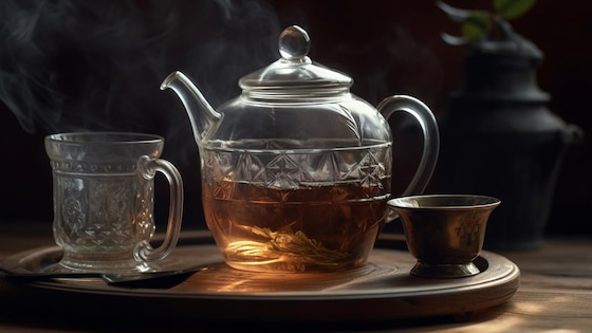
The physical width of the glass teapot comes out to 187 millimeters.
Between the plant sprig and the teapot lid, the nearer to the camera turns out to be the teapot lid.
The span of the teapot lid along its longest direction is 77 millimeters.
